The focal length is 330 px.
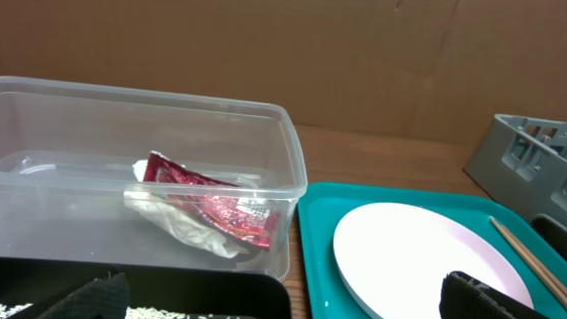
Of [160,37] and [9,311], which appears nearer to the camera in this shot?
[9,311]

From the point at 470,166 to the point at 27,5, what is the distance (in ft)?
2.535

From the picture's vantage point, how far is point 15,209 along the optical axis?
0.728ft

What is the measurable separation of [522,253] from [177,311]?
385mm

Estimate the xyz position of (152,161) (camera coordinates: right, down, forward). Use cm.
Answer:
(-11.8, 0.1, 29.4)

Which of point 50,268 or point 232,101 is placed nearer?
point 50,268

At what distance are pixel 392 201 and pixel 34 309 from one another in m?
0.423

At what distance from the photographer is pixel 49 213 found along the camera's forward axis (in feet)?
0.742

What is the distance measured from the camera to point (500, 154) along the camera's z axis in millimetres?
498

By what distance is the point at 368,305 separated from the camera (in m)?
0.271

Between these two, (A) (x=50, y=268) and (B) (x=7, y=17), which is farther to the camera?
(B) (x=7, y=17)

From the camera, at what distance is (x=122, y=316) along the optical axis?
9.3 cm

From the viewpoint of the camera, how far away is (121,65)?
1.880 ft

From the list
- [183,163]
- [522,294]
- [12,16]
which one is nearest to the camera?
[522,294]

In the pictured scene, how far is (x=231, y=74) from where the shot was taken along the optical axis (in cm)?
58.4

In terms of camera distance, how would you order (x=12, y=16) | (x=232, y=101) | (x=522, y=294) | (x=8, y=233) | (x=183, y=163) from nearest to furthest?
(x=8, y=233), (x=522, y=294), (x=232, y=101), (x=183, y=163), (x=12, y=16)

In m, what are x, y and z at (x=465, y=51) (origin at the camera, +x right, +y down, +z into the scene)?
(0.320, -0.190, 0.577)

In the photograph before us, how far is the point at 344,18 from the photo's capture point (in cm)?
54.2

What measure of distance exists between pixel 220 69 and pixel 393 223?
388 mm

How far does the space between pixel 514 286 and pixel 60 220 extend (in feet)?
1.309

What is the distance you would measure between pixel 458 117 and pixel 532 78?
143 millimetres

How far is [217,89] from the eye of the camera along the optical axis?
0.597m

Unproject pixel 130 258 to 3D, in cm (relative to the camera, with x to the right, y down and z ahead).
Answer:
(-12.0, 7.8, 25.6)
